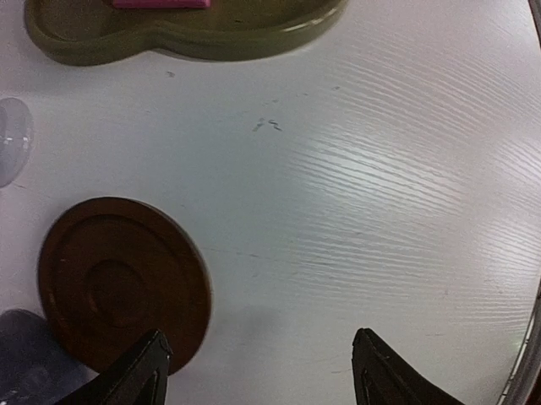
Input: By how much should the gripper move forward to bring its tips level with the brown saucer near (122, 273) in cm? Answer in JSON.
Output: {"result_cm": 4.8}
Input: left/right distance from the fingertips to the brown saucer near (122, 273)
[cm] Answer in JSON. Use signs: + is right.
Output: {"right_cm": -7.6}
